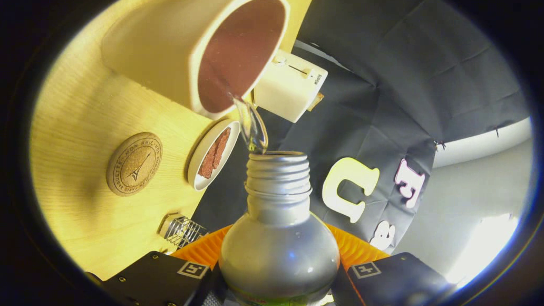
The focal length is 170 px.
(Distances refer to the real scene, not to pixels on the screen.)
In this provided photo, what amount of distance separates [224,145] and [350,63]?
880 mm

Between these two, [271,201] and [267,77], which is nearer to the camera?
[271,201]

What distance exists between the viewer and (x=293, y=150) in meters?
0.719

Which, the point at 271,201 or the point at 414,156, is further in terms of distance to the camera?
the point at 414,156

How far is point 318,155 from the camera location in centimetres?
74.1

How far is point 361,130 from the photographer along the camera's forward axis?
2.642ft

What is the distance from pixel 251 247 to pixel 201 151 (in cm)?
24.5

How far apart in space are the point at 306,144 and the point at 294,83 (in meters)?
0.415

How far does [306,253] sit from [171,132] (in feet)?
0.687

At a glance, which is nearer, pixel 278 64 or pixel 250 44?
pixel 250 44

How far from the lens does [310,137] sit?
74.2cm

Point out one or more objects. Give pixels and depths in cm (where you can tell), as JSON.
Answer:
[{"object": "small white dish", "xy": [213, 154], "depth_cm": 36.5}, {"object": "bottle", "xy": [279, 240], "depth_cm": 7.1}, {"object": "coaster", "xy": [134, 164], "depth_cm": 13.6}, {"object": "thin clear stream", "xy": [251, 127]}, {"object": "white box", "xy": [290, 86], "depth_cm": 35.9}, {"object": "cup", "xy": [197, 48], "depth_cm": 3.5}]

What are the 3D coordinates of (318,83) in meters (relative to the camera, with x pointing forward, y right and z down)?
(0.359, 0.105, -0.184)

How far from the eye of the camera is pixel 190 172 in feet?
0.951

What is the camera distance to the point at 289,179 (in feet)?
0.252

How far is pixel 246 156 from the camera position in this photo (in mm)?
675

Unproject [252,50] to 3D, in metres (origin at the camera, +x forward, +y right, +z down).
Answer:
(0.091, -0.013, -0.074)

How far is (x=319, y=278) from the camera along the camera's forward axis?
6.1cm
